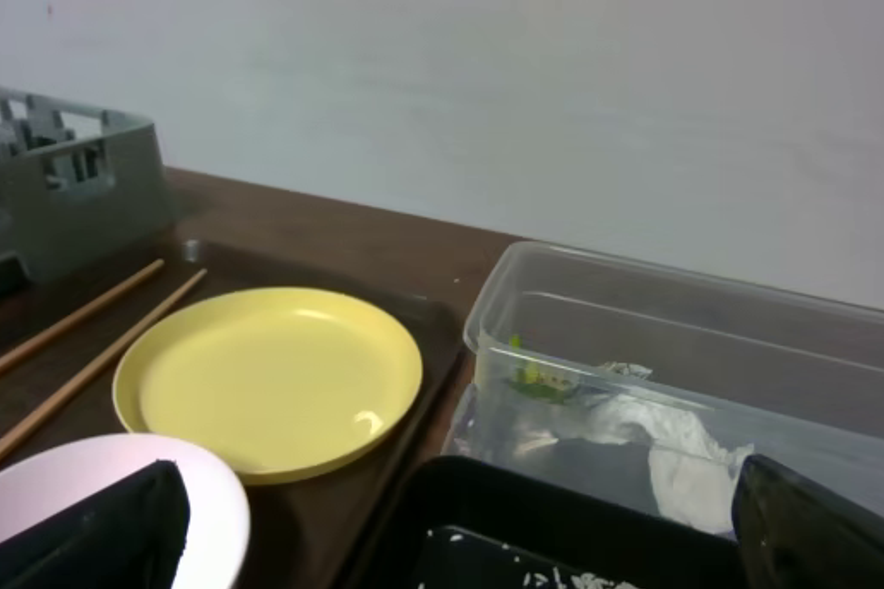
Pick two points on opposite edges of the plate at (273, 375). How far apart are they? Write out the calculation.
Actual size: about 17.9 cm
Edge pixels: (115, 397), (419, 374)
Size in pixels = sqrt((419 - 115)^2 + (397 - 374)^2) = 305 px
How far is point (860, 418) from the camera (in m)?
0.340
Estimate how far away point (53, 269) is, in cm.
45.0
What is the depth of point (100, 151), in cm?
47.4
